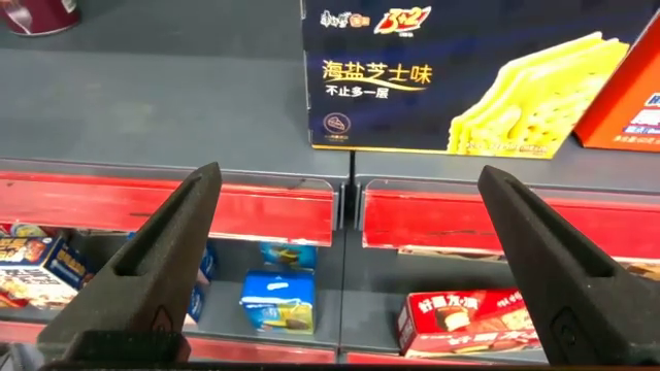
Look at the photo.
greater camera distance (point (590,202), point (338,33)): point (590,202)
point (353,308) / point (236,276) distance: 7.8 inches
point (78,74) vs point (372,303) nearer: point (78,74)
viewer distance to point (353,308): 20.6 inches
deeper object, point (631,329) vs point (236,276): point (236,276)
